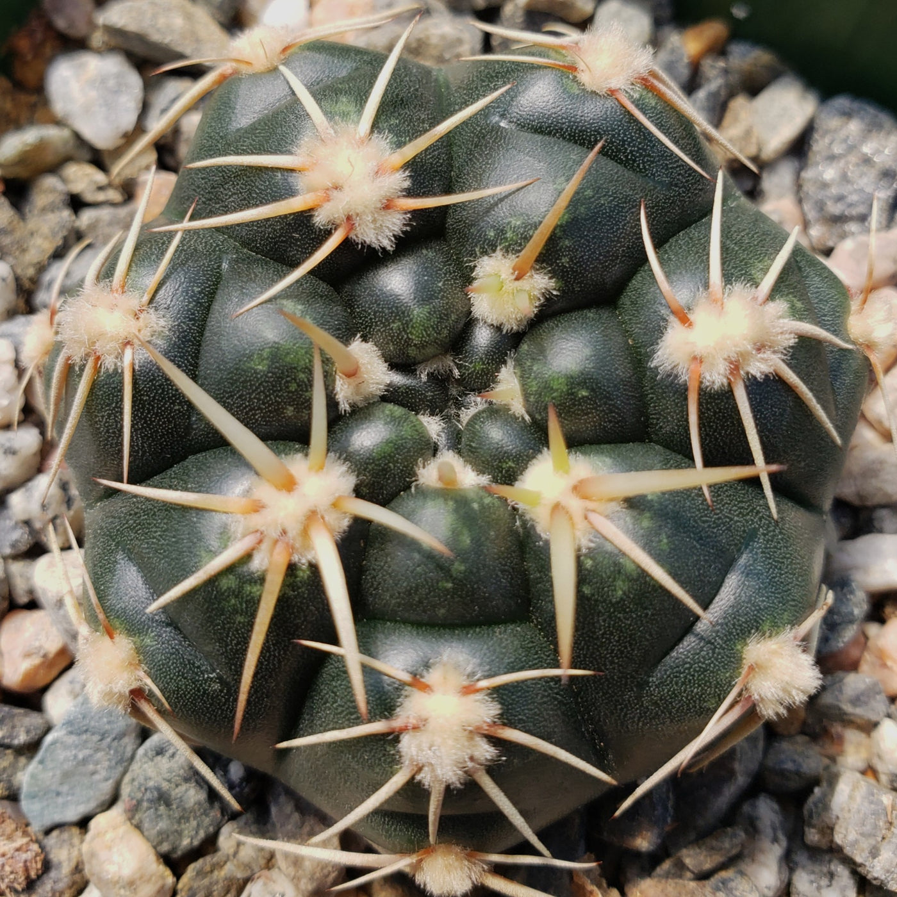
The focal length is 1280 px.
estimated width of the green cactus body:
48 mm
distance camera to the green cactus body:
76 mm
